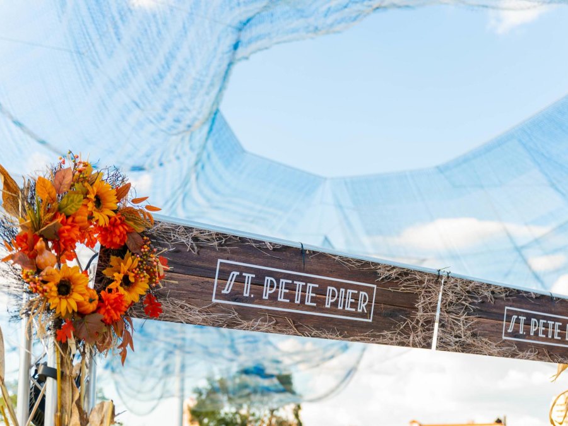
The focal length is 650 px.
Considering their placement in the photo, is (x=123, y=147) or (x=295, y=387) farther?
(x=295, y=387)

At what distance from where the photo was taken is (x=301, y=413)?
15.0 m

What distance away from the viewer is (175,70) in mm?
4753

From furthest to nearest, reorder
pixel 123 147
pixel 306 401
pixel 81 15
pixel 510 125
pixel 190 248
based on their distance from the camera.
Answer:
pixel 306 401
pixel 510 125
pixel 123 147
pixel 81 15
pixel 190 248

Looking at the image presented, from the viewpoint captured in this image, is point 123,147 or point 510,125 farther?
point 510,125

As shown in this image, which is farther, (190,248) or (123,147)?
(123,147)

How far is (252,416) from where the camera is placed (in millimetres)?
16563

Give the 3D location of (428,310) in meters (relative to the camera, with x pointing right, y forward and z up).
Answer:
(0.63, 2.84, -0.43)

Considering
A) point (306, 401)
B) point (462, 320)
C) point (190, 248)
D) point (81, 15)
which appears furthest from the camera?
point (306, 401)

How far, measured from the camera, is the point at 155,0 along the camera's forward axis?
4.35 m

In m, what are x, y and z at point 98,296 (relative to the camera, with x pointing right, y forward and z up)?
(-0.56, 2.00, -0.25)

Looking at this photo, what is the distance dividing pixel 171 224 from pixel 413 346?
1218 millimetres

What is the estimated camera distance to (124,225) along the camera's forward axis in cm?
207

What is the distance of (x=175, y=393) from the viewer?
850 cm

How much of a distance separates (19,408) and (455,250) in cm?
552

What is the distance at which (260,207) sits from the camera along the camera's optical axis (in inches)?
270

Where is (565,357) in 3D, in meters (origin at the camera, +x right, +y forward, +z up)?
(1.47, 3.35, -0.76)

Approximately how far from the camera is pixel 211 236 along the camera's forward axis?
2303mm

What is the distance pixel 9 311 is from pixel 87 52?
108 inches

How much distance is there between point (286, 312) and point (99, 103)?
2682mm

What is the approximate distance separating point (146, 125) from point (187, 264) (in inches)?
111

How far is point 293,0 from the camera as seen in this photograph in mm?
4870

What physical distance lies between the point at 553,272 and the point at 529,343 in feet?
11.9
